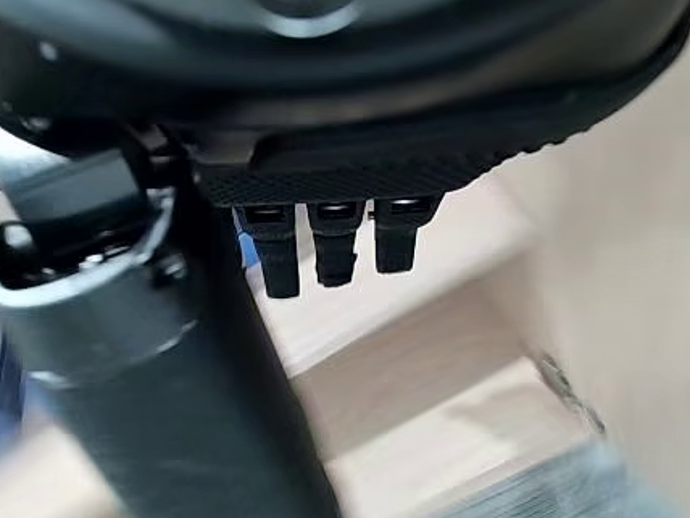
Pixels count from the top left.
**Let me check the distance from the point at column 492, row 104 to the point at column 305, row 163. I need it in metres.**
0.022 metres

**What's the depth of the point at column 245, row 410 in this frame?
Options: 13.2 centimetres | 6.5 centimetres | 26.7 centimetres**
6.5 centimetres

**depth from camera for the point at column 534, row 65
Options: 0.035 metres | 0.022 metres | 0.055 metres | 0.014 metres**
0.055 metres

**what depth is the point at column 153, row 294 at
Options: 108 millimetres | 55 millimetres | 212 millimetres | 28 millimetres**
55 millimetres

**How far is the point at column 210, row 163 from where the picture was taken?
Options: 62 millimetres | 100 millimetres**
62 millimetres

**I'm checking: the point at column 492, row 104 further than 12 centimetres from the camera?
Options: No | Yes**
No

